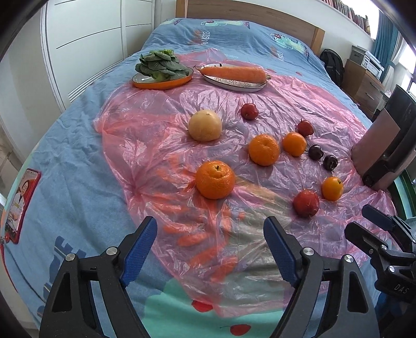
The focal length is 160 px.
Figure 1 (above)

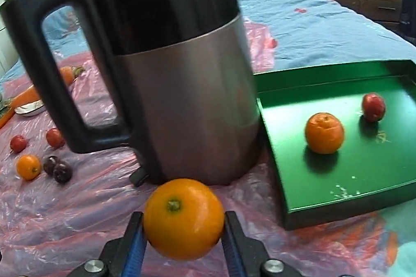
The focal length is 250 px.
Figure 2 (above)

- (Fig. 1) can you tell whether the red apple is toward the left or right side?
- Right.
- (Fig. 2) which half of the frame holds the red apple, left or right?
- Right.
